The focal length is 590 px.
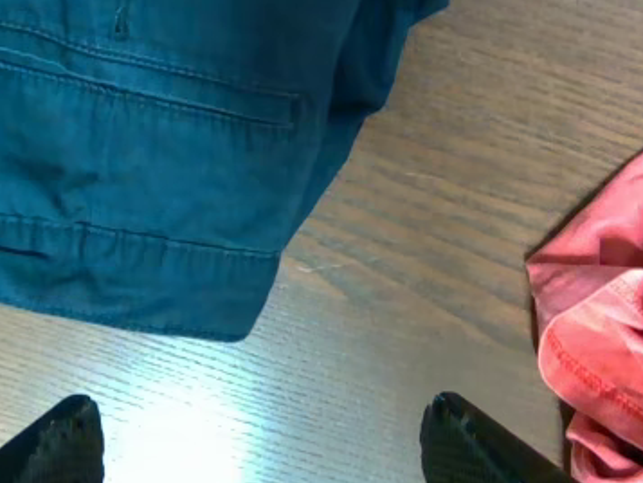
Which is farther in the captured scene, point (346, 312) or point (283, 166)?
point (346, 312)

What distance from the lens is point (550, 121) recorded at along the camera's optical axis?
29.7cm

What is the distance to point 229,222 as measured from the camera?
22.1cm

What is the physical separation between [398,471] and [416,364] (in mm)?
55

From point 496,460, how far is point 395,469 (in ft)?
0.815

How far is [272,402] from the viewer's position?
297 millimetres

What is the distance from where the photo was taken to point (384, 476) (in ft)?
0.996

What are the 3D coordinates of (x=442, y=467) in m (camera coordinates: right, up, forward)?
(0.018, -0.034, 0.091)

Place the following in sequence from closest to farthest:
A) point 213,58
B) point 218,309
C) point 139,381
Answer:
point 213,58 → point 218,309 → point 139,381

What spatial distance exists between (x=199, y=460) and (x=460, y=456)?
24.3 centimetres

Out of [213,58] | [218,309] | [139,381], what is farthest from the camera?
[139,381]

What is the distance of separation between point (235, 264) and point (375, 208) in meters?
0.093

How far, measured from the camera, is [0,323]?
0.930ft

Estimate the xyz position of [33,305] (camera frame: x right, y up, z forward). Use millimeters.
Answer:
(-111, -25, 215)

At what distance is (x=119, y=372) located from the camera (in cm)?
29.0

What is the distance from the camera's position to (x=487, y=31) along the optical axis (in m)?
0.292

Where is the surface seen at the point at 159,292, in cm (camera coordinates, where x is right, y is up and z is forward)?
(-6.4, -2.0, 22.5)

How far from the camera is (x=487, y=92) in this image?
0.294 m

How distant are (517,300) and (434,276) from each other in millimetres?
43

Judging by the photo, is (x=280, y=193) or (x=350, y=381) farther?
(x=350, y=381)

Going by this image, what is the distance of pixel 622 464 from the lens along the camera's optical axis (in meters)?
0.297

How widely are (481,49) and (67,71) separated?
195mm

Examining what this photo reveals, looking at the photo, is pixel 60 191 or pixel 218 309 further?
pixel 218 309
